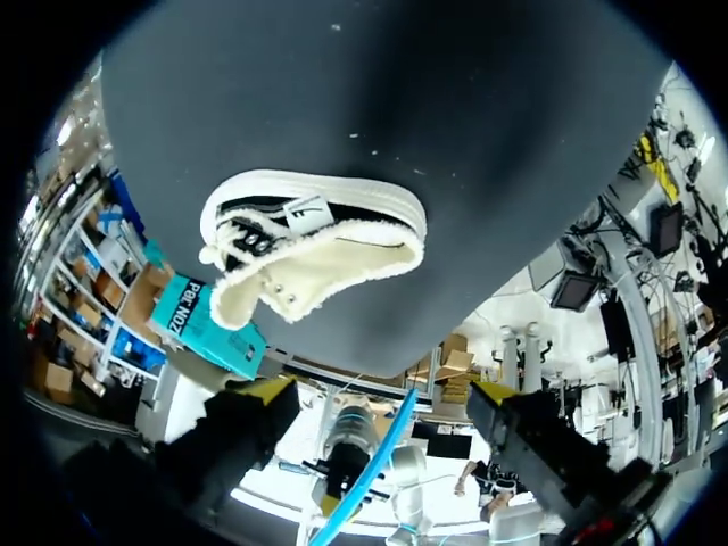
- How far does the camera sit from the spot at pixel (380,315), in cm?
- 40.4 centimeters
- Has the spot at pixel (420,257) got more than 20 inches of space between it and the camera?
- No
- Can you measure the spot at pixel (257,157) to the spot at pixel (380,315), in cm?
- 30.4 centimeters
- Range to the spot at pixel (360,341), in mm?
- 536 millimeters
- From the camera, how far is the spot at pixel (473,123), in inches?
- 5.2 inches
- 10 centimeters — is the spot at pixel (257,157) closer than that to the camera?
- No
